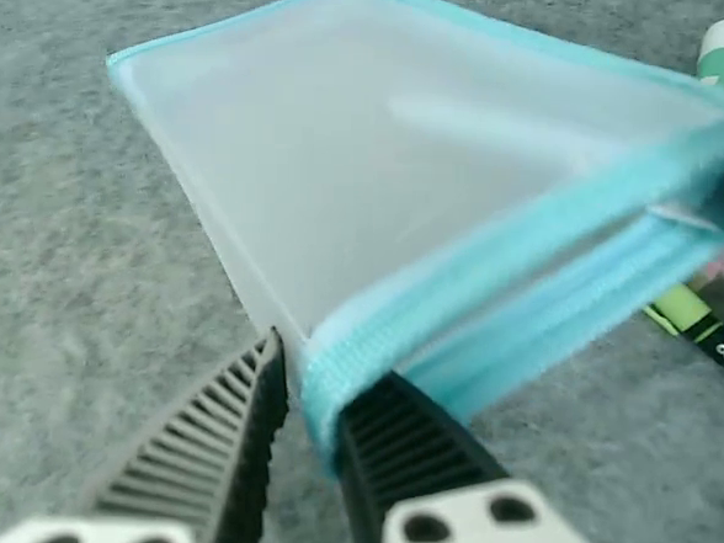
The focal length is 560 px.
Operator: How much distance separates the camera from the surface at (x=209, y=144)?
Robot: 7.7 inches.
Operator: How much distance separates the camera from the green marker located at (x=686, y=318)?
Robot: 6.9 inches.
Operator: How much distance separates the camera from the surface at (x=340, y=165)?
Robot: 7.3 inches.
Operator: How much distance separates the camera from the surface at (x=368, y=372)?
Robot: 3.9 inches.
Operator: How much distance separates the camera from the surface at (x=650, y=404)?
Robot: 6.4 inches.
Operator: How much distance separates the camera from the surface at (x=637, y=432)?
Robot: 6.3 inches.
